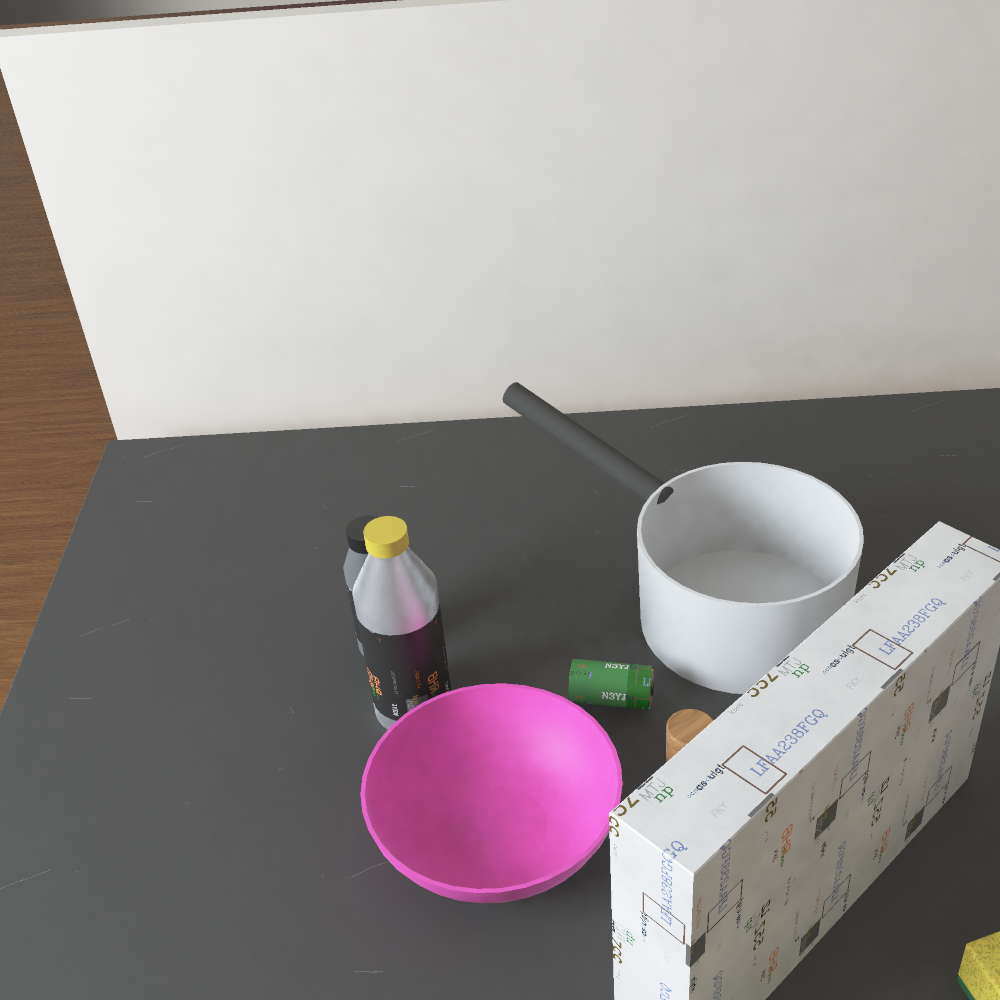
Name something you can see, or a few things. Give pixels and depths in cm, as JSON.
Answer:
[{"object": "bowl", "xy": [491, 792], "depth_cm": 92.7}, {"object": "battery", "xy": [611, 684], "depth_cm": 96.7}]

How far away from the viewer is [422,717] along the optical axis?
3.055ft

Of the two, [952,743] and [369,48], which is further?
[369,48]

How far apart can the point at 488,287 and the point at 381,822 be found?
577 millimetres

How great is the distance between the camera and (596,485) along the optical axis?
1.200 m

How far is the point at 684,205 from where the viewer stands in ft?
3.965

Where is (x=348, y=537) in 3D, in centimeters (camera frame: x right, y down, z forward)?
(-11.4, 2.8, 97.8)

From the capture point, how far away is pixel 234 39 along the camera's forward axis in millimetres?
1111

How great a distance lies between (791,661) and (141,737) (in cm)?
52.2

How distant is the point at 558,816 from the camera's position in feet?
2.970

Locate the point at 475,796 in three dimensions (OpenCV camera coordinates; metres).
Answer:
(-0.017, 0.211, 0.925)

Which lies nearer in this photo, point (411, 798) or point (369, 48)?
point (411, 798)

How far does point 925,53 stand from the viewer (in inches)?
44.09

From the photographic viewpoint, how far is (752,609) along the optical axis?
929 mm

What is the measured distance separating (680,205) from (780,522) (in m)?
0.327

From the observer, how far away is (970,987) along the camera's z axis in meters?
0.778

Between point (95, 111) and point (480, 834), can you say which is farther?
point (95, 111)

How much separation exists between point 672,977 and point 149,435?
88.1cm
